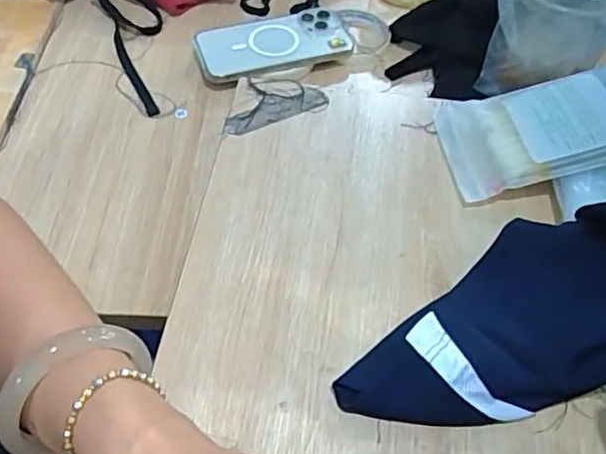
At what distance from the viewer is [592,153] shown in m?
0.464

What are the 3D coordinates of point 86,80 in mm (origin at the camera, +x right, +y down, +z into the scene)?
(-229, -155, 625)

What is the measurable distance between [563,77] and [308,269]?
293mm

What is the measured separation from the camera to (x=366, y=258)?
0.452 metres

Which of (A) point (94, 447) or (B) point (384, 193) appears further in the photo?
(B) point (384, 193)

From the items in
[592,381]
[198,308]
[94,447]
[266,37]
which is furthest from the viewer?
[266,37]

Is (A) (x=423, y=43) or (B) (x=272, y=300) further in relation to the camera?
(A) (x=423, y=43)

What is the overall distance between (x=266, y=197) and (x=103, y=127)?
0.206 m

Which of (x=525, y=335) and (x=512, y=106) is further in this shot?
(x=512, y=106)

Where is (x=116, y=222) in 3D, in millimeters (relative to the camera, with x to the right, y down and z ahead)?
(-161, -4, 513)

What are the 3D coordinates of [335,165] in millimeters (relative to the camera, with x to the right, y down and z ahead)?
(27, -52, 505)

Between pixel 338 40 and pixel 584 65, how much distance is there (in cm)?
24.6

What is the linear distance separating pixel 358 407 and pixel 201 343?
0.113 metres

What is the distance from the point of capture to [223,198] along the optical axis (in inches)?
19.03

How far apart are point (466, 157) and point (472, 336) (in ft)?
0.555

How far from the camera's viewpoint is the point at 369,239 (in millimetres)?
462

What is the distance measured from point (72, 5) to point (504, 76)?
485 millimetres

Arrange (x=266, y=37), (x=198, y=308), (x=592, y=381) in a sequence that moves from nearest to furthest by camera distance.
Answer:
(x=592, y=381)
(x=198, y=308)
(x=266, y=37)

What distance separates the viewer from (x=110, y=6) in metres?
0.675

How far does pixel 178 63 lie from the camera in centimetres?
64.1

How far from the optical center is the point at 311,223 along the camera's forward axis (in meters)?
0.469

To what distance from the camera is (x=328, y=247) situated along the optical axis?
45.8cm

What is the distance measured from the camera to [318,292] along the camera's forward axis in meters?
0.434
